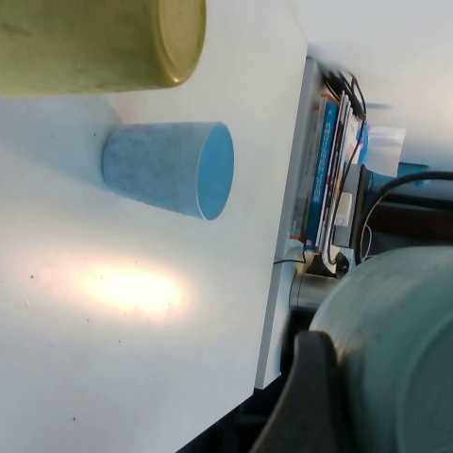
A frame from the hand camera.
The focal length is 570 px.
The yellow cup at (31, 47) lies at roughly 9 inches from the camera.
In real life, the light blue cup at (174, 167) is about 4 inches long.
